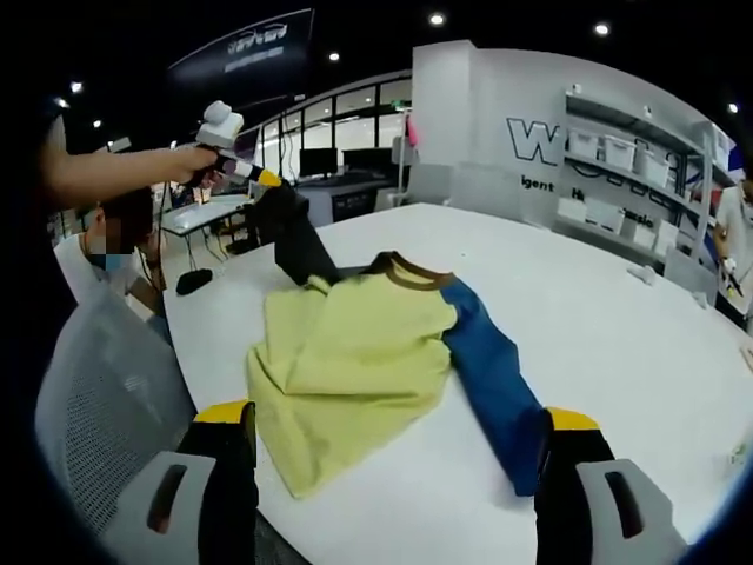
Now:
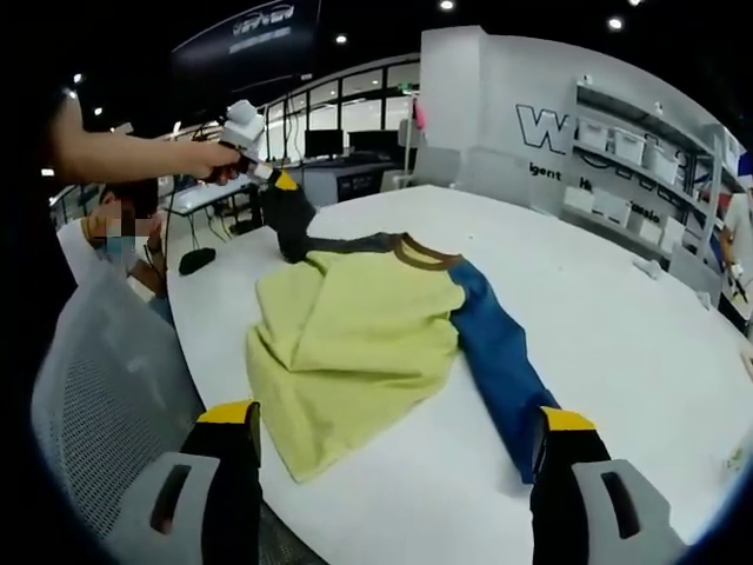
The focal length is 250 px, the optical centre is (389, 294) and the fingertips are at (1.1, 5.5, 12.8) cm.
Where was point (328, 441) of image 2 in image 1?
[324, 460]
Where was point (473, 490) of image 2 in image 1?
[467, 503]
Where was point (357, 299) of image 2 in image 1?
[352, 321]
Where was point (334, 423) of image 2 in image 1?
[330, 442]
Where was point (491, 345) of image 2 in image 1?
[483, 362]
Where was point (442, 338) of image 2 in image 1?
[435, 357]
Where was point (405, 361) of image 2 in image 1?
[399, 382]
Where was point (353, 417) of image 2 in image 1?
[349, 436]
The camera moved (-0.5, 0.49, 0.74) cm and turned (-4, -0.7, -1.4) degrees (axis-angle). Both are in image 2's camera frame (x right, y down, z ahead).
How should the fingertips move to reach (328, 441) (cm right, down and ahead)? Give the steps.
Same point in image 1: (324, 460)
Lens distortion: too large to triangulate
Estimated depth ≈ 17.3 cm
Right of the camera ≈ -5.0 cm
Down from the camera ≈ 12.0 cm
Offset = (right, down, depth) − fingertips = (-5.0, 12.0, 17.3) − (1.1, 5.5, 12.8) = (-6.1, 6.5, 4.5) cm
Would closing now pinch that exact spot? no
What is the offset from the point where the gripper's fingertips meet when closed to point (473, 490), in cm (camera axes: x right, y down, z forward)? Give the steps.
Same point in image 1: (467, 503)
Lens distortion: too large to triangulate
Estimated depth ≈ 14.1 cm
Right of the camera ≈ 6.5 cm
Down from the camera ≈ 15.2 cm
Offset = (right, down, depth) − fingertips = (6.5, 15.2, 14.1) − (1.1, 5.5, 12.8) = (5.4, 9.7, 1.3) cm
Would closing now pinch that exact spot? no
